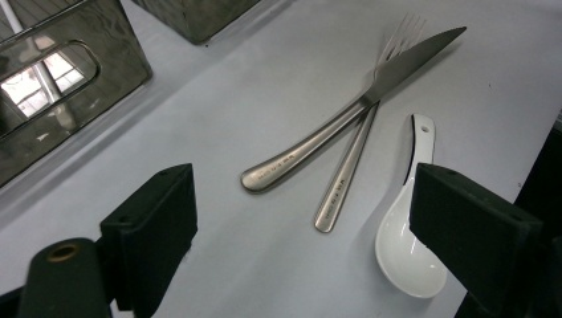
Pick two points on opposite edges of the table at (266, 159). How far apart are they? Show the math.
Actual span ≈ 35.4 cm
Edges: (44, 159), (534, 159)
Span in the image = 534 − 44 = 490 px
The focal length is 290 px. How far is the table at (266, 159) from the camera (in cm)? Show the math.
Depth = focal length × actual span ÷ span in the image = 290 × 35.4 ÷ 490 = 21.0 cm
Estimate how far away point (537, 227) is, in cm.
6.1
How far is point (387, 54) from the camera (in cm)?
25.2
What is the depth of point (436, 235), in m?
0.09
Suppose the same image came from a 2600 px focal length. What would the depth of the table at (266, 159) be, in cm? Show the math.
Depth = focal length × actual span ÷ span in the image = 2600 × 35.4 ÷ 490 = 187.8 cm
